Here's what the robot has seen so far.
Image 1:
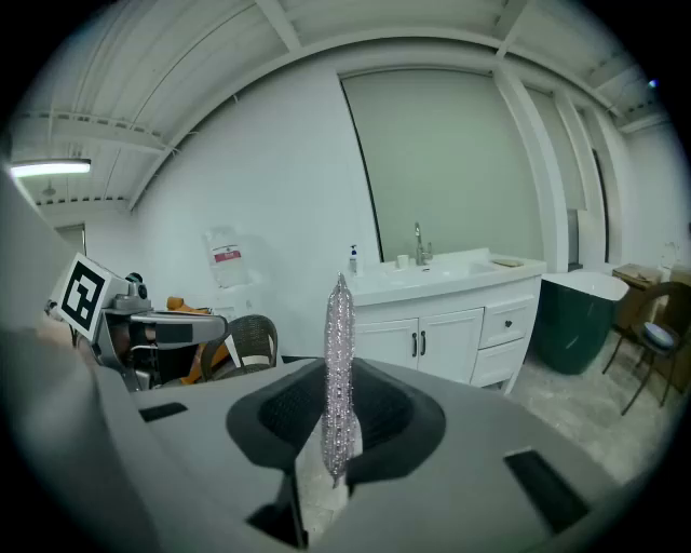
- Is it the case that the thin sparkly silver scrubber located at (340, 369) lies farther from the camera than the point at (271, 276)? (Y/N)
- N.
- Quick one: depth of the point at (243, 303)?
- 106.2 centimeters.
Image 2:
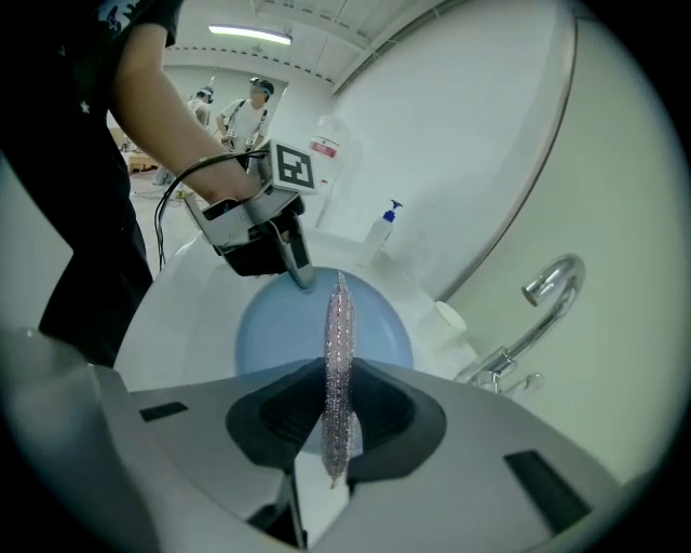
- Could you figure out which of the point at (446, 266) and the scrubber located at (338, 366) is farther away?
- The point at (446, 266).
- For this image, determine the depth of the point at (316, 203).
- 111.2 centimeters.
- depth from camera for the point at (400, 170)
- 53.2 centimeters.
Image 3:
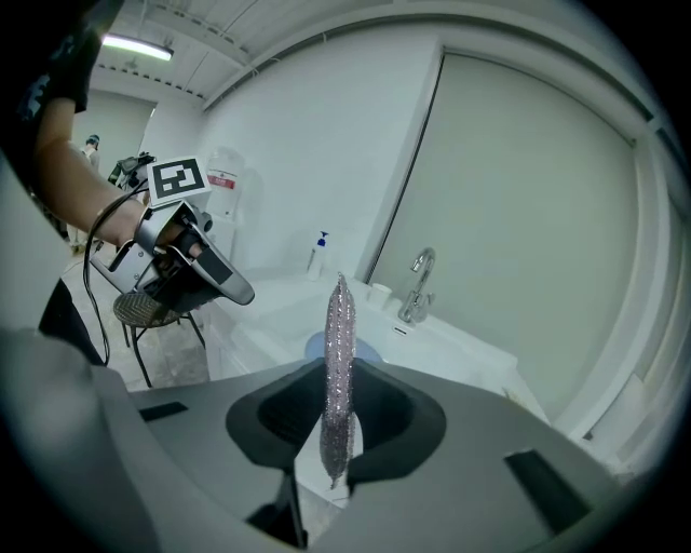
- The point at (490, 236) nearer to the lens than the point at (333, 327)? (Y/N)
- N.
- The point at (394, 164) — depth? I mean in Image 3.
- 56.7 centimeters.
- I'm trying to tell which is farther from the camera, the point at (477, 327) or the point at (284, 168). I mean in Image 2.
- The point at (477, 327).
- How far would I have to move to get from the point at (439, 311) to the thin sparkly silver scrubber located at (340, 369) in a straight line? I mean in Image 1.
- 62.5 centimeters.
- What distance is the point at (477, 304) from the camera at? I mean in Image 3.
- 59.9 centimeters.
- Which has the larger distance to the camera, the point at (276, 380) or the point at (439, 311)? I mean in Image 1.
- The point at (439, 311).
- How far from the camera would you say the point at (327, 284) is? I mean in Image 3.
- 66.8 centimeters.
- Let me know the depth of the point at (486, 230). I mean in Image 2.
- 34.8 centimeters.
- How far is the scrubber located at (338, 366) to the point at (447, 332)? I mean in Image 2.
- 23.4 centimeters.
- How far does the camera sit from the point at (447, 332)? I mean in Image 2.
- 24.2 centimeters.
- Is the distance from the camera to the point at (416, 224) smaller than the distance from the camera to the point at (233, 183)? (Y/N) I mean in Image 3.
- Y.
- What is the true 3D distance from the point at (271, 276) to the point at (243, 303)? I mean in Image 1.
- 29.5 centimeters.
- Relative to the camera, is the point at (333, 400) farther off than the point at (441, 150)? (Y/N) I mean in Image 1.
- N.
